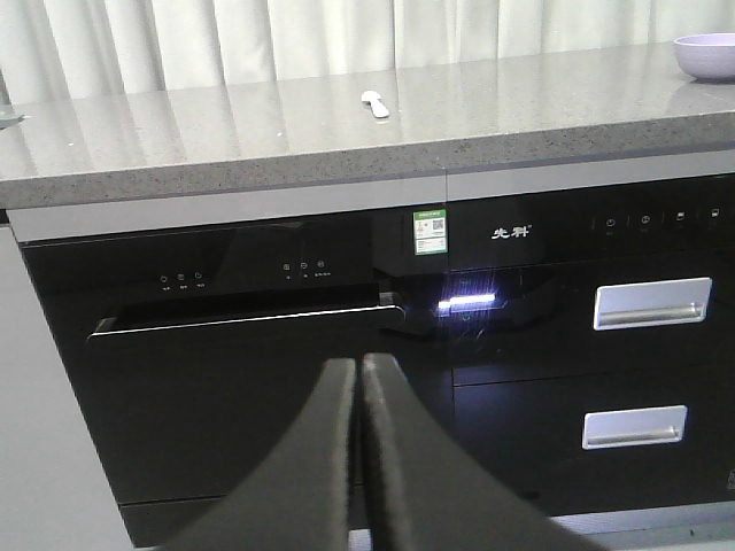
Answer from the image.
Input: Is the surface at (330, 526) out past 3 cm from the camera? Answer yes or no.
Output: yes
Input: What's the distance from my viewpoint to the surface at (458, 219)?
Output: 78.3 cm from the camera.
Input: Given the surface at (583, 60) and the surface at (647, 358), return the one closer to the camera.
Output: the surface at (647, 358)
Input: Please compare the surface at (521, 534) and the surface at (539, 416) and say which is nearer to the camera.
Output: The surface at (521, 534).
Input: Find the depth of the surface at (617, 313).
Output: Close to 85.2 cm.
